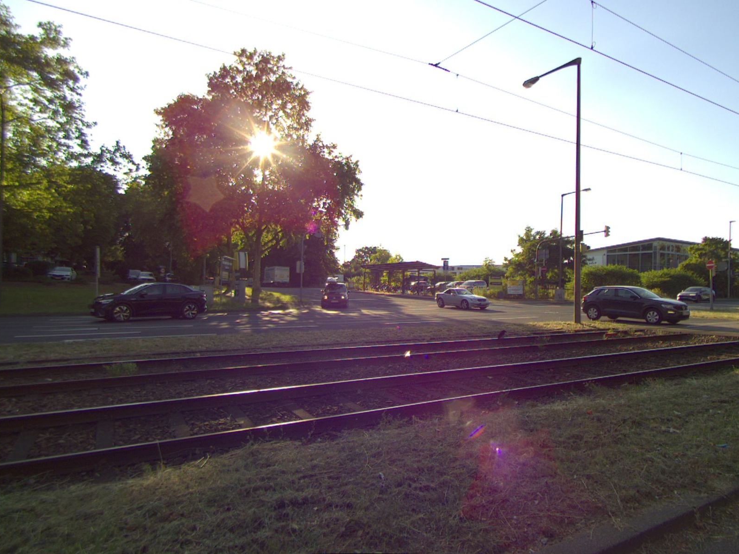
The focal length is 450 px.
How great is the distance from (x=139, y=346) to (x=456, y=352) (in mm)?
6614

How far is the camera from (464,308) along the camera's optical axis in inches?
1018

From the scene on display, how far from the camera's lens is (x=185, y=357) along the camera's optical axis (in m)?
8.67

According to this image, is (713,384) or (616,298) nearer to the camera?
(713,384)

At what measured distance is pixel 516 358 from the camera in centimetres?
925

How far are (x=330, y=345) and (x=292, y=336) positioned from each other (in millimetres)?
1507

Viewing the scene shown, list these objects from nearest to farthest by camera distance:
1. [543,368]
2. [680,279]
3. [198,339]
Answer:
[543,368] → [198,339] → [680,279]

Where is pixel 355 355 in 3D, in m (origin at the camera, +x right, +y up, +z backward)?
(-0.28, -1.47, -8.83)

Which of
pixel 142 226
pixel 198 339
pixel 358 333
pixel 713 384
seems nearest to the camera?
pixel 713 384

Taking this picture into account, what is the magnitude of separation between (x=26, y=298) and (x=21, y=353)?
2030 centimetres

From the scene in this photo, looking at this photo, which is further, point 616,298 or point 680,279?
point 680,279

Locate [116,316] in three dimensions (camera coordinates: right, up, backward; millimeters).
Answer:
(-10482, -1589, -18758)

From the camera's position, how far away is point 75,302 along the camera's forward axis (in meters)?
24.7

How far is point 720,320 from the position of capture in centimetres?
1858

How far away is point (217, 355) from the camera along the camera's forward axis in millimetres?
9023

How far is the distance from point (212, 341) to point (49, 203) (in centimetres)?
2615

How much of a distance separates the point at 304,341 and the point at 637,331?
10777 mm

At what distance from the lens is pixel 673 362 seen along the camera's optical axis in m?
9.22

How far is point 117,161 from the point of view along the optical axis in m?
28.0

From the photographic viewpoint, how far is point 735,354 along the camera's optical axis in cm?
966

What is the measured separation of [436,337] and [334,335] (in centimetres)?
294

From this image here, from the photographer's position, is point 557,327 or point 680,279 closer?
point 557,327

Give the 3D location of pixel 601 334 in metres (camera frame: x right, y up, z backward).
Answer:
(7.21, -1.74, -14.19)
